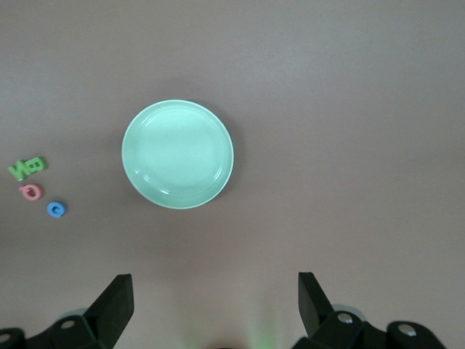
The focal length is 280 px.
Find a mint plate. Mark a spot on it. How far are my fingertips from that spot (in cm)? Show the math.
Where the fingertips would meet: pixel (215, 278), depth ≈ 16.4 cm
Mint plate: pixel (178, 154), depth ≈ 52.1 cm
Ahead = object depth - fingertip depth = 52.1 - 16.4 = 35.7 cm
Right of the fingertips ≈ -9.2 cm
Down from the fingertips ≈ -9.9 cm
Straight-line distance = √(ahead² + right² + down²) = √(35.7² + (-9.2)² + (-9.9)²) = 38.2 cm
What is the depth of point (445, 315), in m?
0.628
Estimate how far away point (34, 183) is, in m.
0.540
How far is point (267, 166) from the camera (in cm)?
53.1
